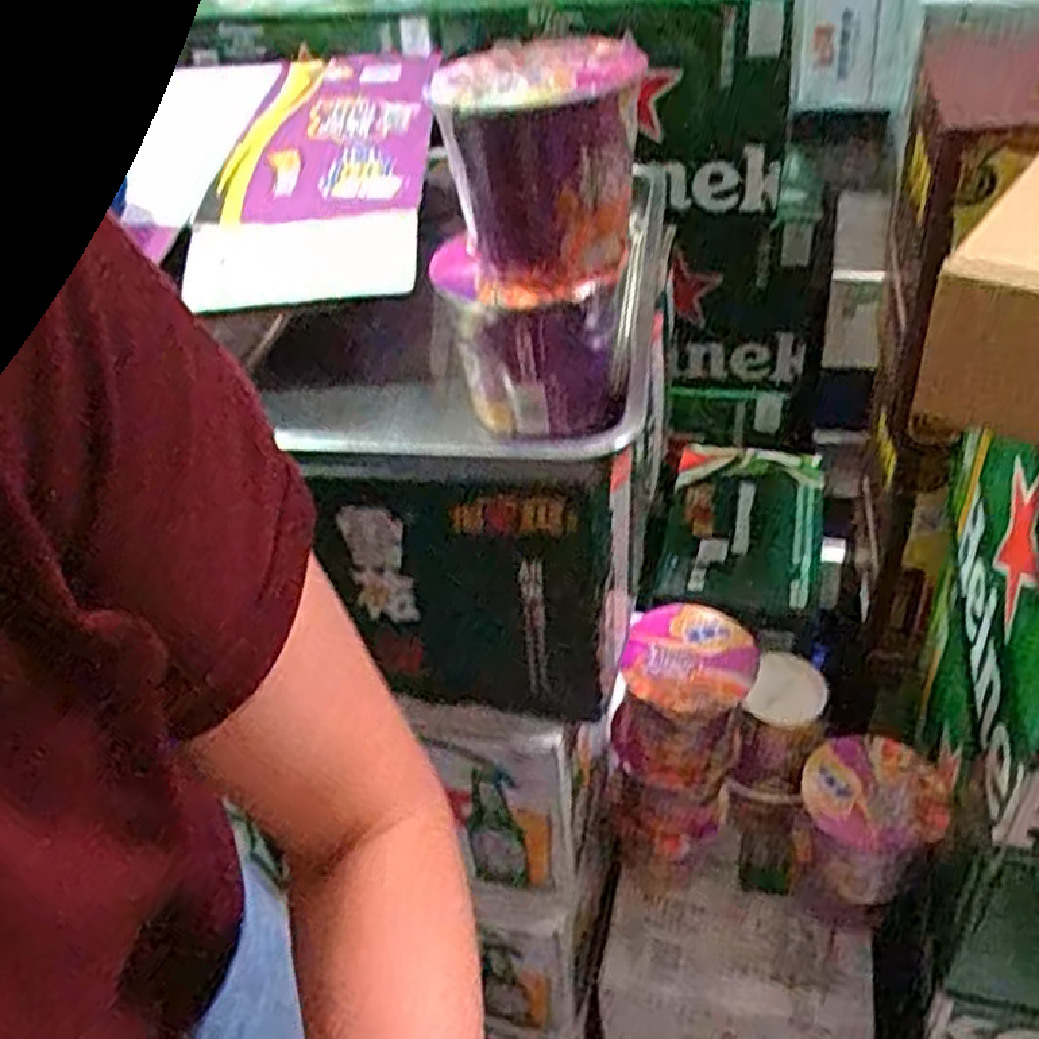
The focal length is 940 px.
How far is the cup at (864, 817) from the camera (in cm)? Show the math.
Edge pixels: (866, 734), (866, 923)
Real size ≈ 15.7 cm
Size in pixels = 923 - 734 = 189 px
Depth = focal length * real size / size in pixels = 940 * 15.7 / 189 = 78.1 cm
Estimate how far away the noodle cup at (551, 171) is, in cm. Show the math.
Edge pixels: (537, 39), (537, 306)
Real size ≈ 13.6 cm
Size in pixels = 306 - 39 = 267 px
Depth = focal length * real size / size in pixels = 940 * 13.6 / 267 = 47.9 cm
